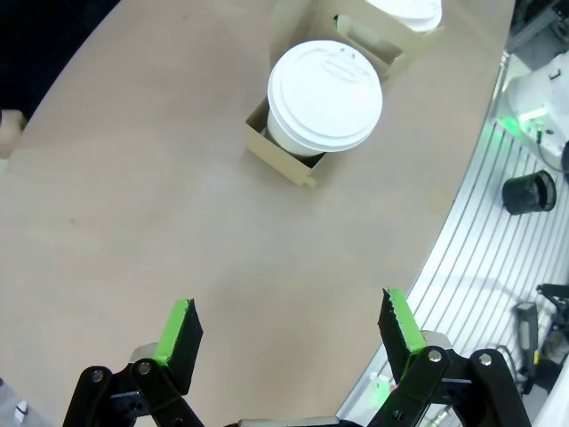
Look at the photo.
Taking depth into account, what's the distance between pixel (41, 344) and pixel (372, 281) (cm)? 48.5 centimetres.
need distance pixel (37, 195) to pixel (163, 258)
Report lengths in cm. 22.2 centimetres.
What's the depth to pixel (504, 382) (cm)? 7.2 centimetres.
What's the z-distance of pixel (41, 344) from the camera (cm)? 35.1 centimetres.
